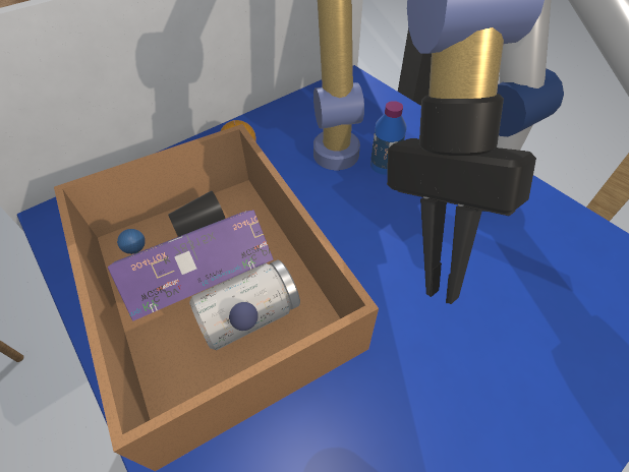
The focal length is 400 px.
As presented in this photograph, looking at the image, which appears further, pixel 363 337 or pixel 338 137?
pixel 338 137

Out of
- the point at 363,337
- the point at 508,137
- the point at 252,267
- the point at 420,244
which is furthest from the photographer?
the point at 420,244

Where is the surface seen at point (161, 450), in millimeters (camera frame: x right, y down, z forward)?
(-165, 230, 431)

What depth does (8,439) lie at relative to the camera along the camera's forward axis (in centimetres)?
127.2

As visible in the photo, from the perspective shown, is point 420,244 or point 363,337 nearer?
point 363,337

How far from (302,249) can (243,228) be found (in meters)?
0.106

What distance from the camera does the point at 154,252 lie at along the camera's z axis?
0.513 meters

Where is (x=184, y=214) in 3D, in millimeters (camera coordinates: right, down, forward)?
(-203, -34, 625)

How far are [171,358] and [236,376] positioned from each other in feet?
0.581

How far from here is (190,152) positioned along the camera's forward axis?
65.3cm

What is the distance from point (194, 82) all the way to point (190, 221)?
0.315 m

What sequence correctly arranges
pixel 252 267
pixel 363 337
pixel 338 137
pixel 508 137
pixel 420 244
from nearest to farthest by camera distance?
pixel 363 337
pixel 252 267
pixel 508 137
pixel 420 244
pixel 338 137

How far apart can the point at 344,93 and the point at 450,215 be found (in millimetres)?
280

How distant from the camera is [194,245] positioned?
530mm

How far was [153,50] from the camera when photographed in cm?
68.9

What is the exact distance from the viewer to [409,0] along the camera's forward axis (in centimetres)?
32.6

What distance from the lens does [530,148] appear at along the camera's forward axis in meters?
2.114

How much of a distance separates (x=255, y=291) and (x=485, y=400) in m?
0.327

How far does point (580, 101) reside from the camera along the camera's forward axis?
2369mm

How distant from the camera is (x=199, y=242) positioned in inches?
20.95

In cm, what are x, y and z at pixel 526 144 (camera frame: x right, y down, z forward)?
(112.8, -48.4, 213.0)

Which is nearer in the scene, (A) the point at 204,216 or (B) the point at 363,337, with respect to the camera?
(B) the point at 363,337

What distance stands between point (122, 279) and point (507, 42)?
0.481m
